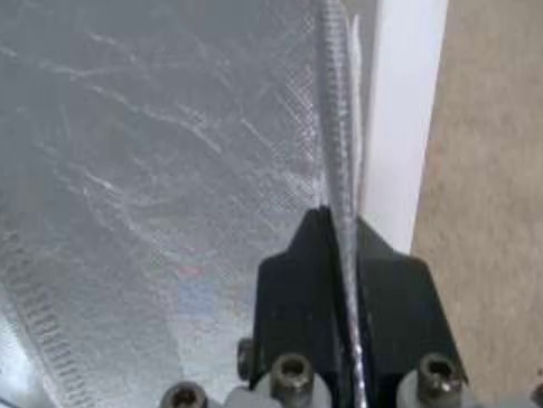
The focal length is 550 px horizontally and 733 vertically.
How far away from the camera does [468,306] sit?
1.380 feet

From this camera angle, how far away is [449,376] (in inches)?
3.64

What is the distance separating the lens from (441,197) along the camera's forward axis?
0.488 m

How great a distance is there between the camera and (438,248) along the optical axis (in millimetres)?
455

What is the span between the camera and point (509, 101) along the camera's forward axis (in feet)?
1.880
